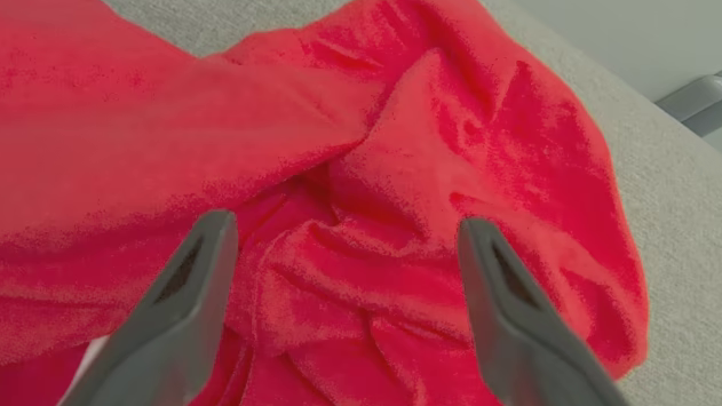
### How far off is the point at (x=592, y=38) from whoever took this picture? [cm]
Roughly 61.5 centimeters from the viewpoint.

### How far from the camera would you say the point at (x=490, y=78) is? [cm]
17.0 centimeters from the camera.

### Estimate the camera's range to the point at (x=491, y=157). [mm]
173 millimeters from the camera.

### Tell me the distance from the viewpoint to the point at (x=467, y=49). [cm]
Roughly 17.0 centimeters from the viewpoint.

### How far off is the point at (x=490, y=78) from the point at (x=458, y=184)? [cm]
Just about 3.9 centimeters.

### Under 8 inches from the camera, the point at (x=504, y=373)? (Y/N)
Y

